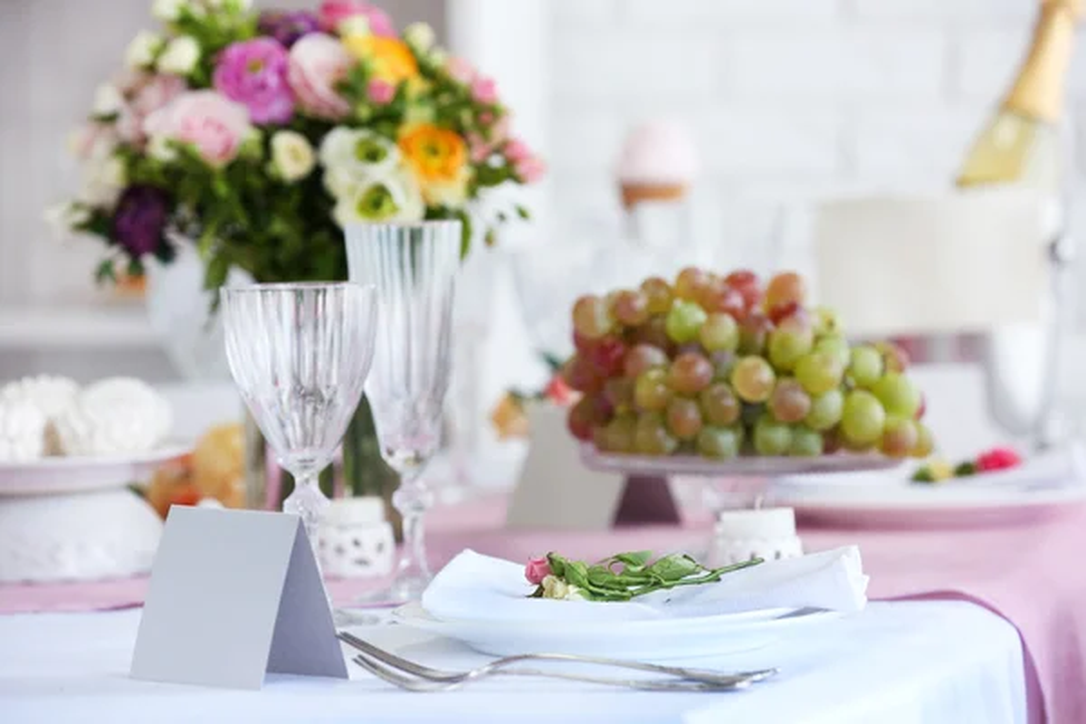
- How far is the white dinner plate at (621, 632) from me, looking through this camera?
[A] 6.6 ft
[B] 9.8 ft
[C] 4.4 ft
- C
- Need the farther of the bunch of green grape at (733, 373) and the white folded napkin at (726, 594) from the camera.
[A] the bunch of green grape
[B] the white folded napkin
- A
- Checking: how far is the footed glass cake stand at (712, 478) from my camera right now?
[A] 5.9 ft
[B] 11.0 ft
[C] 20.3 ft
- A
